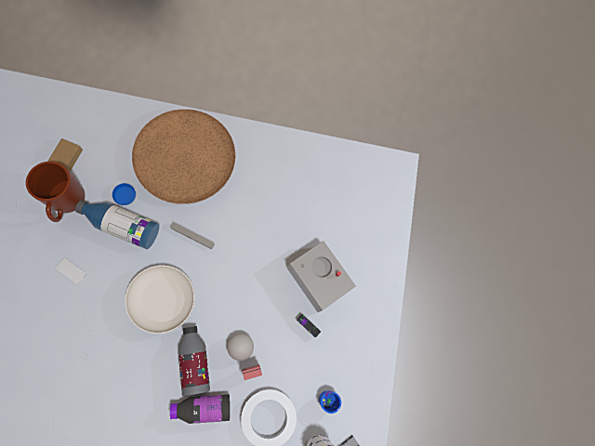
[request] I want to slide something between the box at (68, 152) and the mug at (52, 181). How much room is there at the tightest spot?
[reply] approx. 1.3 centimetres
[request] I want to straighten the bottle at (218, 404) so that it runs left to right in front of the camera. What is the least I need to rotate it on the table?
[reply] approx. 3 degrees
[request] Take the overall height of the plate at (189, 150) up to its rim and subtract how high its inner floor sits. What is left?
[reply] approx. 2.4 centimetres
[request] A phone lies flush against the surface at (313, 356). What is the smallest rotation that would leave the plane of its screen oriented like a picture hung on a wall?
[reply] approx. 90 degrees
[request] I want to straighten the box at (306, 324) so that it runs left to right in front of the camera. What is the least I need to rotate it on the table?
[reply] approx. 43 degrees
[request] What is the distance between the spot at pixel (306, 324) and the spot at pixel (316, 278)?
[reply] approx. 10.8 centimetres
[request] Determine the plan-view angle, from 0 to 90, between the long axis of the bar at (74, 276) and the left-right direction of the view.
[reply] approx. 35 degrees
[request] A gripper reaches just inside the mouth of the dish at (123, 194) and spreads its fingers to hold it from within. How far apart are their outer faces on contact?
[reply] approx. 5.0 centimetres
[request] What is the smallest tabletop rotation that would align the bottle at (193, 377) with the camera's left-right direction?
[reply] approx. 81 degrees
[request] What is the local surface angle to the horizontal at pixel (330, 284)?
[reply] approx. 0 degrees
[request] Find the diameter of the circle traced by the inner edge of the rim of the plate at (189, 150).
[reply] approx. 23.3 centimetres
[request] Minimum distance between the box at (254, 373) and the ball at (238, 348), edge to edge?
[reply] approx. 1.8 centimetres
